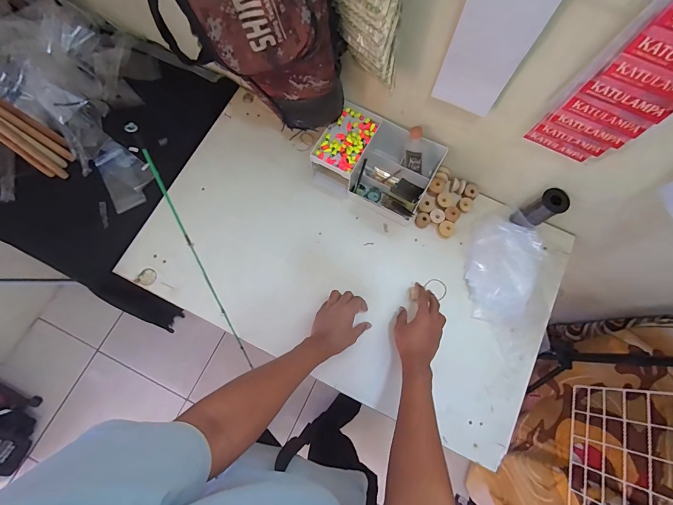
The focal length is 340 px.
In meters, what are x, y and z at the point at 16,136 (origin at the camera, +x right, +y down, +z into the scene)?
(-0.610, -0.222, 0.648)

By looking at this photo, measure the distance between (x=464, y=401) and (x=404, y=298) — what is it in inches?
8.60

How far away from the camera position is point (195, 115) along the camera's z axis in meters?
0.762

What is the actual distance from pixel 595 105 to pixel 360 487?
63.2 cm

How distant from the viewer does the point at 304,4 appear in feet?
1.365

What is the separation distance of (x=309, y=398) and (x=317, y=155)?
3.054 ft

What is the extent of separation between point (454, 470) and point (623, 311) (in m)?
0.764

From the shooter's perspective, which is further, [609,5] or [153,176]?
[153,176]

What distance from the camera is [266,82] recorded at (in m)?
0.545

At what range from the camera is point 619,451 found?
70.2 cm

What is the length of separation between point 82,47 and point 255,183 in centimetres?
49.5

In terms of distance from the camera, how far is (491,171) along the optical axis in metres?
0.686

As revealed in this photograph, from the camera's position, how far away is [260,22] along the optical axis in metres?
0.422

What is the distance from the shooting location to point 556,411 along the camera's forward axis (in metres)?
1.022

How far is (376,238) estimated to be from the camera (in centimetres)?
71.3

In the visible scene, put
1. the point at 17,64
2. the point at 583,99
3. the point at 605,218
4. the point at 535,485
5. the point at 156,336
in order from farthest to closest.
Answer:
the point at 156,336 → the point at 535,485 → the point at 17,64 → the point at 605,218 → the point at 583,99

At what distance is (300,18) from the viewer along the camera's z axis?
431mm

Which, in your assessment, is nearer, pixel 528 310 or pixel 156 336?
pixel 528 310

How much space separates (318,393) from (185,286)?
777 millimetres

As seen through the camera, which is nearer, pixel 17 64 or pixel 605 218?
pixel 605 218

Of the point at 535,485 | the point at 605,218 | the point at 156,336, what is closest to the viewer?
the point at 605,218

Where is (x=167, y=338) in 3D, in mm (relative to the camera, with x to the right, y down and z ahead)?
(-646, 331, 1298)

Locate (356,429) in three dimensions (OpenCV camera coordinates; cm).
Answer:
(7.1, 61.5, 118.1)
